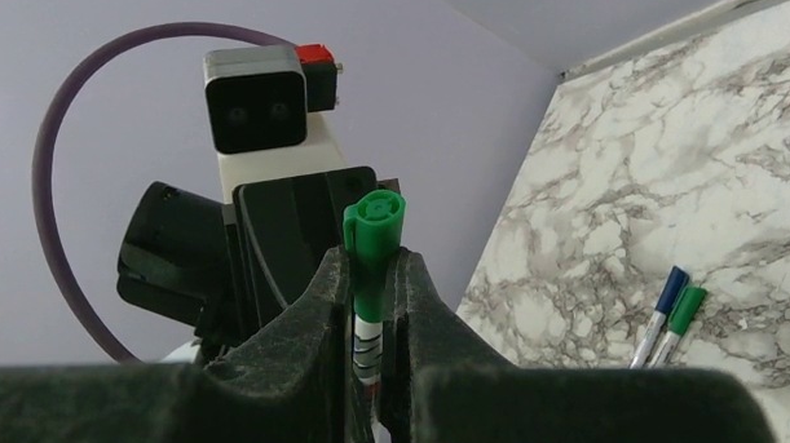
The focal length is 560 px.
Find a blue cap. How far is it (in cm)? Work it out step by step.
Pixel: (679, 278)
Endpoints: (661, 313), (682, 270)
Span in pixels = sqrt((682 - 661)**2 + (313 - 270)**2) = 48 px
Physical span ~ 3.9 cm
Distance from the camera = focal length * physical span / span in pixels = 560 * 3.9 / 48 = 45.5 cm
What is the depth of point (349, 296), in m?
0.106
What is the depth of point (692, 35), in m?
0.623
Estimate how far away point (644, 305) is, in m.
0.490
